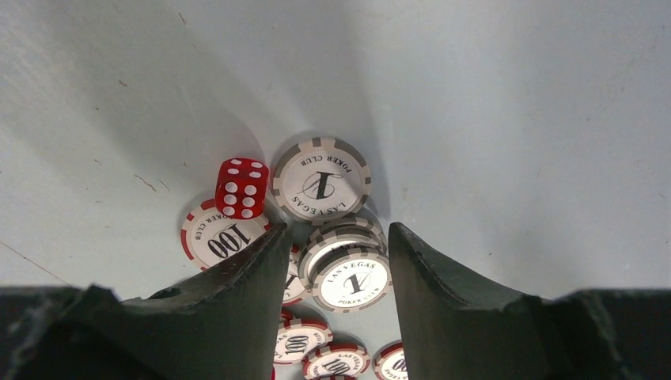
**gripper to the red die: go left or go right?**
Left

